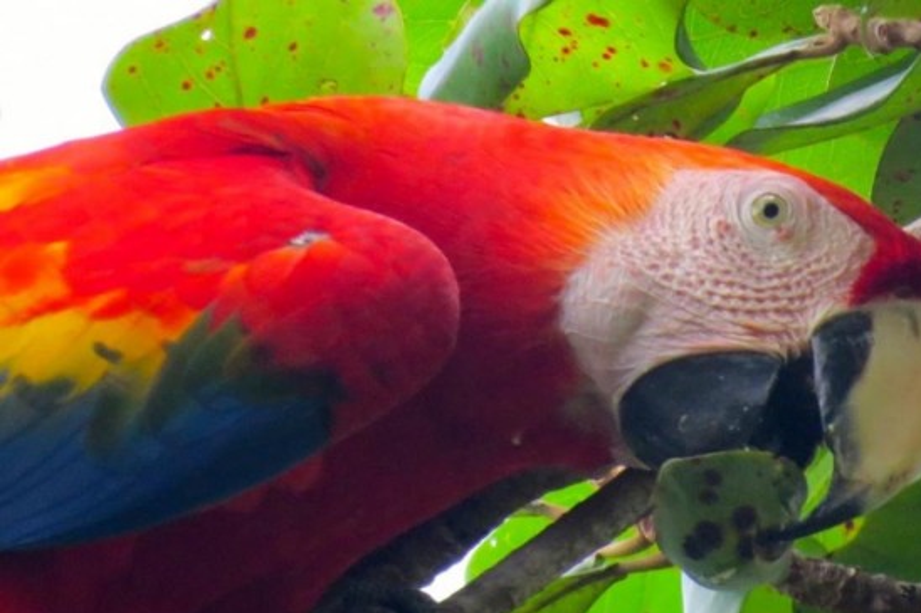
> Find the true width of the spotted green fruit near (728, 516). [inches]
1.8
